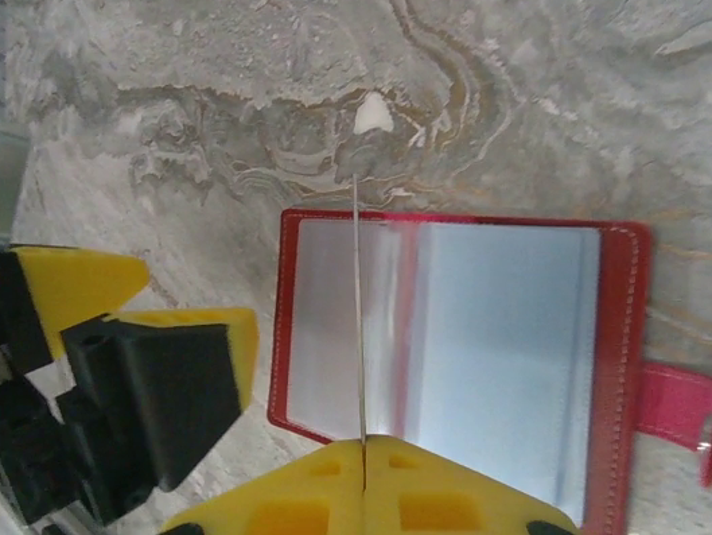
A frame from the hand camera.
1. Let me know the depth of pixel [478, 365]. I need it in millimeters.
About 193 millimeters
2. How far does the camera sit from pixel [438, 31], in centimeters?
About 20.2 centimeters
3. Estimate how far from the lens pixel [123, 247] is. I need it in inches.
About 15.1 inches
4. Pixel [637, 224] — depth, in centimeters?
About 15.5 centimeters
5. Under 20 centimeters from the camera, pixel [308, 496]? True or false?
True
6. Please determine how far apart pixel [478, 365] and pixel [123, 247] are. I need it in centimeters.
About 29.1 centimeters
